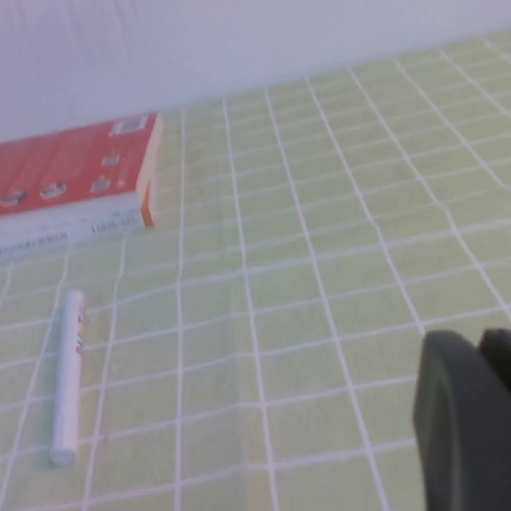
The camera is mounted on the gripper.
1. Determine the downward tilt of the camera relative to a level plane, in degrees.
34
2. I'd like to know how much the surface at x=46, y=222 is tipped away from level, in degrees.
80
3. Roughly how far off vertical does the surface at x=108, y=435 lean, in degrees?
90
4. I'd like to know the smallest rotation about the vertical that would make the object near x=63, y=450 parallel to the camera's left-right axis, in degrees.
79
